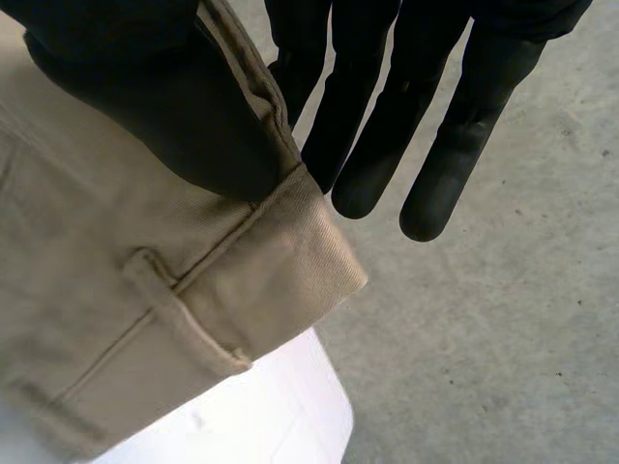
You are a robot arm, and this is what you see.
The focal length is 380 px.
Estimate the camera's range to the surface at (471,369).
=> Roughly 70.6 cm from the viewpoint.
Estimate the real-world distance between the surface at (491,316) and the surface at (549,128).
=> My estimate is 33.6 cm.
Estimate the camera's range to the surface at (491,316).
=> I'd estimate 68.3 cm.
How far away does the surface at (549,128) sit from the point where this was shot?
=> It's 61.8 cm away.
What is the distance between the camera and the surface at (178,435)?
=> The surface at (178,435) sits about 40.1 cm away.
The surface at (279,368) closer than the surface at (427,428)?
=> Yes
